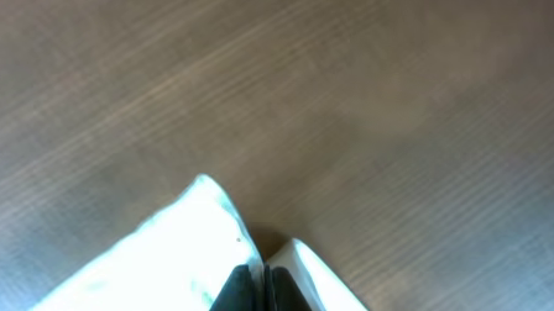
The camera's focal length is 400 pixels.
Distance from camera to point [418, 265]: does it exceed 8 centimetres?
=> Yes
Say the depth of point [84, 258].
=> 17.6 centimetres
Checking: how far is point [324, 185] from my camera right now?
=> 17.9 centimetres
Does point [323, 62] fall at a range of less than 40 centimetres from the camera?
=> Yes
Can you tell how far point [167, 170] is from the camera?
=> 18.0 centimetres
